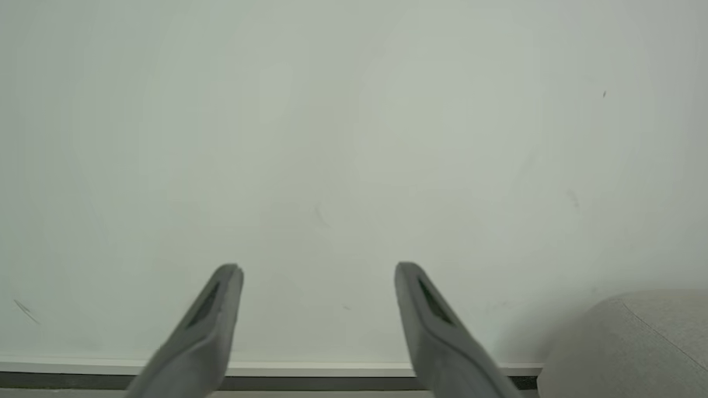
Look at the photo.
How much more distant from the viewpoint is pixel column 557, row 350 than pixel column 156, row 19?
About 19.3 cm.
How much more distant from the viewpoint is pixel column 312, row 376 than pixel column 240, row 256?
About 10.3 cm.
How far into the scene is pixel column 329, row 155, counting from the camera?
About 56.8 cm.
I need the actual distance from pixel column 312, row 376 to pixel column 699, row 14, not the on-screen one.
About 84.3 cm.
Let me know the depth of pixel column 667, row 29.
About 60.7 cm.
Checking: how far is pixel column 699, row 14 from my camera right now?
About 60.8 cm.
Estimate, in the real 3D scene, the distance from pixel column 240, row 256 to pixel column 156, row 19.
About 34.6 cm.
